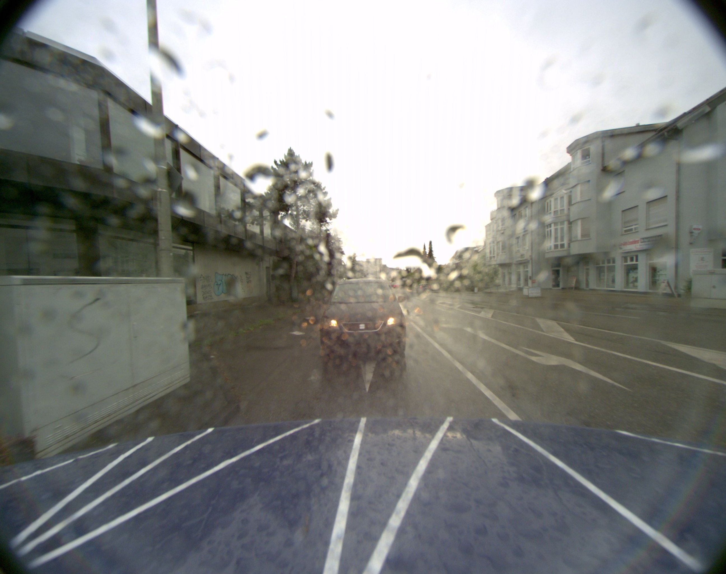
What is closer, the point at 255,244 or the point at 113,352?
the point at 113,352

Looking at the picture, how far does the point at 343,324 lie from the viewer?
15.8 ft

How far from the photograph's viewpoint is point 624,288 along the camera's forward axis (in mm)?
18330

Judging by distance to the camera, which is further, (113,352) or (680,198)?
(680,198)

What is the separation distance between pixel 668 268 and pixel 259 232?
2623 cm

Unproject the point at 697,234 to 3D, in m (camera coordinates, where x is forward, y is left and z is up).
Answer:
(13.79, -18.02, 3.00)

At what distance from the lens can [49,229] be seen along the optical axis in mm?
6962

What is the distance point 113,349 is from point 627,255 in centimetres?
2607

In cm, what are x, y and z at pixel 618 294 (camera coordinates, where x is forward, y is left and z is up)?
(1845, -1836, -31)

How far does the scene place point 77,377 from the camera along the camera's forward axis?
236 centimetres

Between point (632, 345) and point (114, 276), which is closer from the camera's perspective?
point (632, 345)

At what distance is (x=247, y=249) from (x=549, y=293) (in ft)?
79.2

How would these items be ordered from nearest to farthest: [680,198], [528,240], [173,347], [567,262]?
[173,347] < [680,198] < [567,262] < [528,240]

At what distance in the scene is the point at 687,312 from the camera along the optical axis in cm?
1020

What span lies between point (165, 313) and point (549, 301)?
20.3 meters

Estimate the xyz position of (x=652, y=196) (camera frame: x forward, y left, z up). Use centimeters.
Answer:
(1575, -1778, 573)

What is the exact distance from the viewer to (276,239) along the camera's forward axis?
62.9 ft

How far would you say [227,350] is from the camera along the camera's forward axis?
6.57m

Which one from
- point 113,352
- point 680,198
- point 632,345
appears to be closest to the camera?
point 113,352

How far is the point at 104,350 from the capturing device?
8.53 feet

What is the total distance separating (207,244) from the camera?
1177 cm

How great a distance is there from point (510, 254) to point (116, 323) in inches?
1369

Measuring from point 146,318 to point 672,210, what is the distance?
77.8 feet
